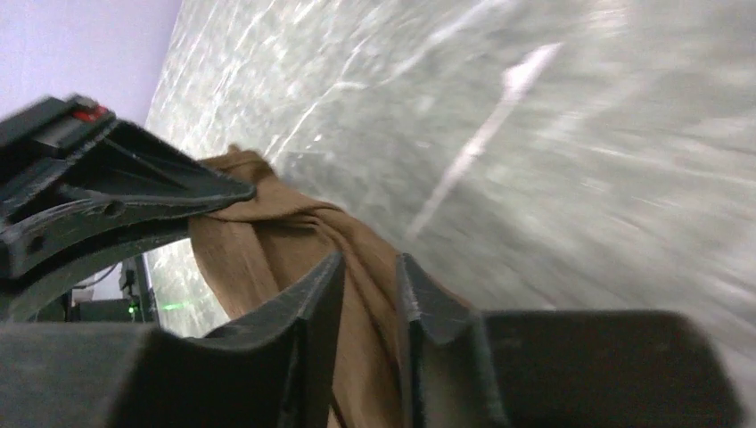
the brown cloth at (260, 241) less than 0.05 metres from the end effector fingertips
No
